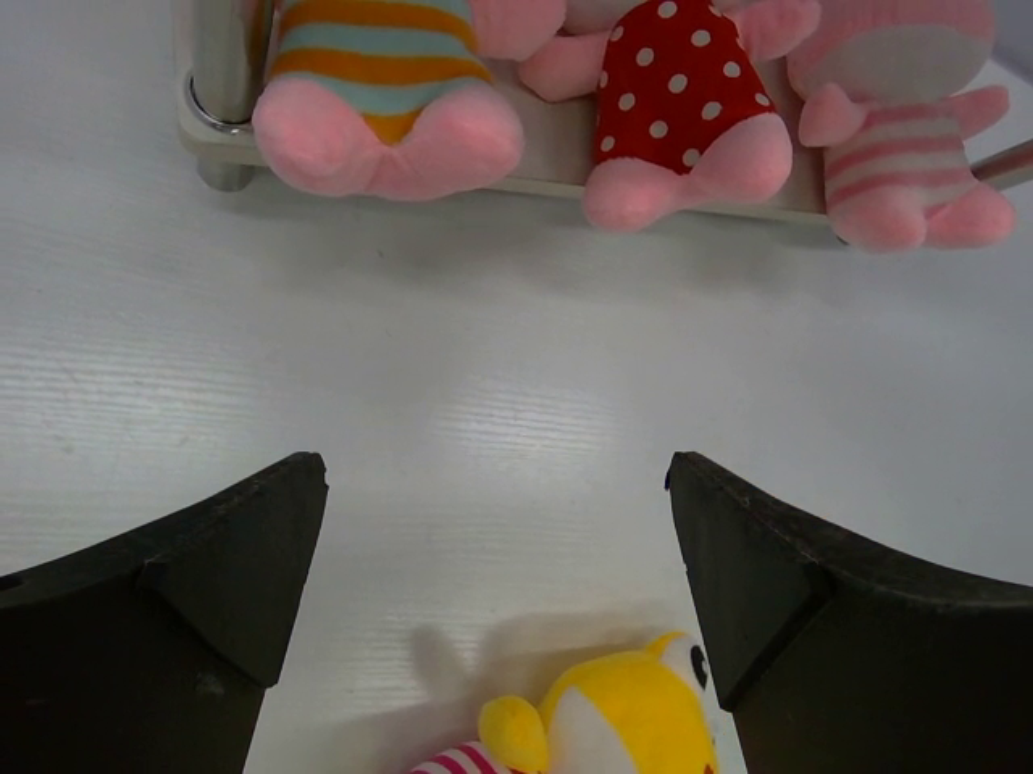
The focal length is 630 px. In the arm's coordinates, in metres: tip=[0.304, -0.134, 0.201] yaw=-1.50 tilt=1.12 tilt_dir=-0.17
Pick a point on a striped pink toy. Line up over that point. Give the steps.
Striped pink toy: pixel (880, 73)
Going straight down, the gripper lands at: (345, 487)
Error right in the image ≈ 0.257 m
Error up in the image ≈ 0.223 m
Image right, in the arm's axes = (cos(yaw), sin(yaw)) = (cos(-1.50), sin(-1.50)) = (0.071, -0.997)
Image up, in the arm's axes = (-sin(yaw), cos(yaw)) = (0.997, 0.071)
Move = error right × image right + error up × image up = 0.257 × (0.071, -0.997) + 0.223 × (0.997, 0.071) = (0.241, -0.240) m
Goal = tip + move = (0.304, -0.134) + (0.241, -0.240) = (0.545, -0.374) m
Length of the move = √(0.241² + (-0.240)²) = 0.340 m
Already lined up (within 0.02 m)? 0.340 ≥ 0.02, so no
